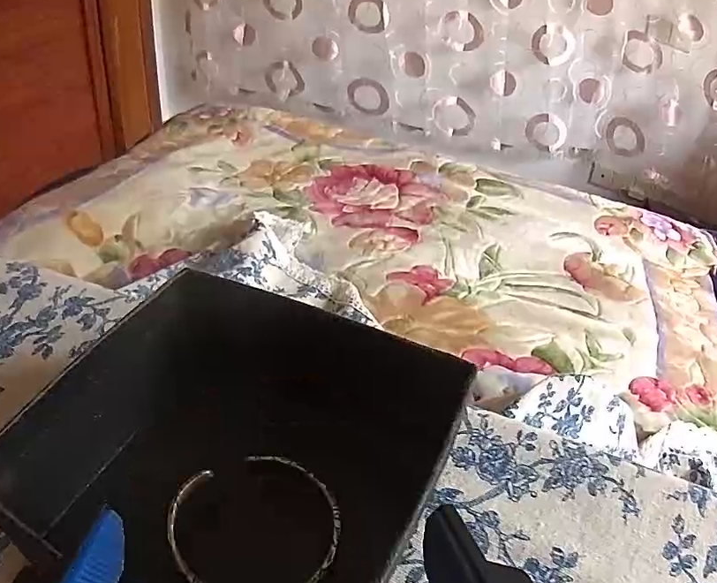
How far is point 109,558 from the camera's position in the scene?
0.088 m

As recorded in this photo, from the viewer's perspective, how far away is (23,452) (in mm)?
152

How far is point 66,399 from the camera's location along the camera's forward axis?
170mm

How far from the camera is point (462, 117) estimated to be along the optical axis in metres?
1.893

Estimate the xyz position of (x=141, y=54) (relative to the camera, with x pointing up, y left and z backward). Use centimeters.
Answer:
(100.8, 83.6, -196.4)

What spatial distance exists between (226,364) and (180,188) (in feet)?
2.854

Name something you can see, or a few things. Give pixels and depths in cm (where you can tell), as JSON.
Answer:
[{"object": "floral quilt", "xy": [454, 225], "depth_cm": 101.0}, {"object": "open black box", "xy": [65, 437], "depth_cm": 17.1}, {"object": "dark bangle", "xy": [255, 534]}]

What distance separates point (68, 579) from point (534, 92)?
77.39 inches

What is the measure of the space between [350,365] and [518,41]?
181.9 centimetres

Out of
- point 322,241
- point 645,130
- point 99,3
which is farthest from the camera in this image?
point 645,130

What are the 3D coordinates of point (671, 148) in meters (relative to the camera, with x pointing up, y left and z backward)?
(0.542, -1.123, -1.667)

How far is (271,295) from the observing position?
0.208 metres

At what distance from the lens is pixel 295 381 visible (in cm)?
21.1

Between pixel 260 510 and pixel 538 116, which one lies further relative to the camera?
pixel 538 116

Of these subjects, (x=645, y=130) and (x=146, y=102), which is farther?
(x=146, y=102)

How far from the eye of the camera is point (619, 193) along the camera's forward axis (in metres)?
1.816

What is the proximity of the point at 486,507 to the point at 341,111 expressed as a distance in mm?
1967

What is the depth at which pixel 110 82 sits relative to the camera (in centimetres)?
116.9
